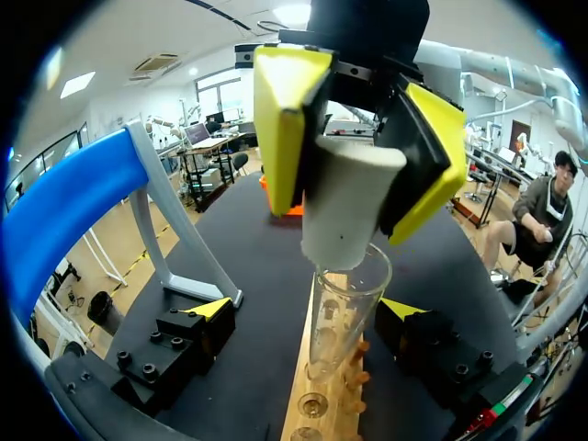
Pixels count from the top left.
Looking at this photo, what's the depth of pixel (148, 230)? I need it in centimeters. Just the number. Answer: 21.0
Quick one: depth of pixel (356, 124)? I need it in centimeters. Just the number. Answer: 210.0
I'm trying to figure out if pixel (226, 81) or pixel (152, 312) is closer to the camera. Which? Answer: pixel (152, 312)
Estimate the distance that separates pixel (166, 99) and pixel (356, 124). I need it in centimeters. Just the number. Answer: 501.9
